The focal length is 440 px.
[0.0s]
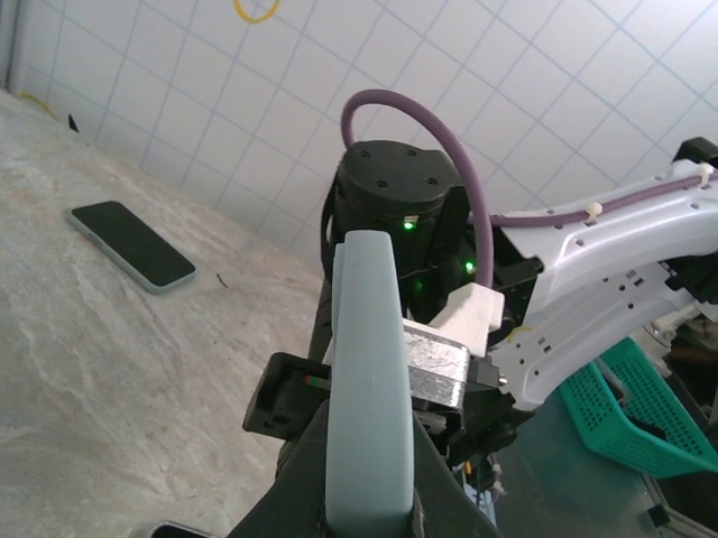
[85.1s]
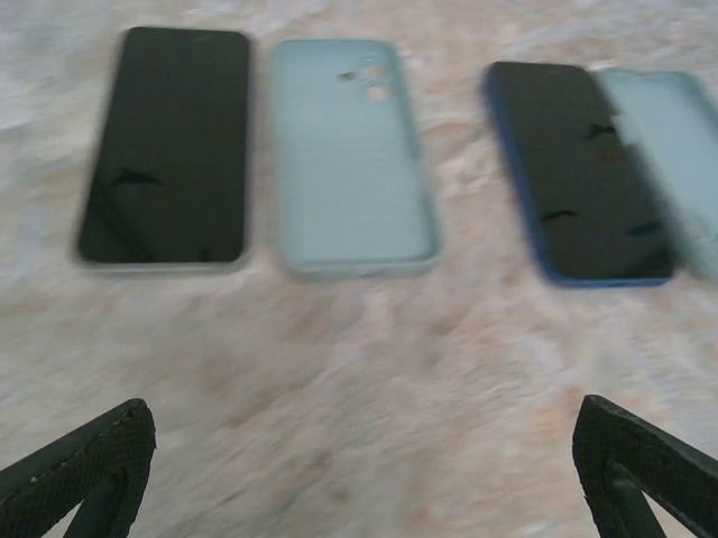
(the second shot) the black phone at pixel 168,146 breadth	6.7 cm.
